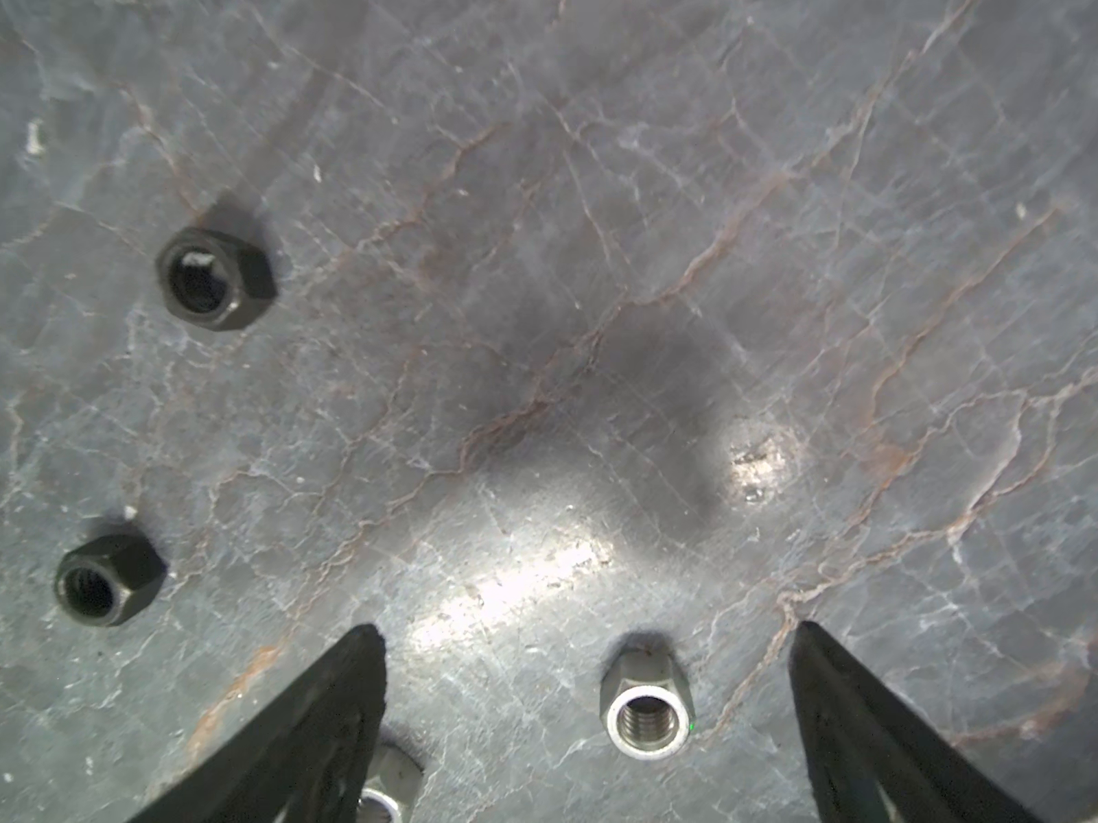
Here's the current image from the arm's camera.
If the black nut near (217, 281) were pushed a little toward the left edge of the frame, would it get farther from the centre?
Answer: Yes.
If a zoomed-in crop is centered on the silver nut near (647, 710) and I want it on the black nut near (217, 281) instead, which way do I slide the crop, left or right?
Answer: Left.
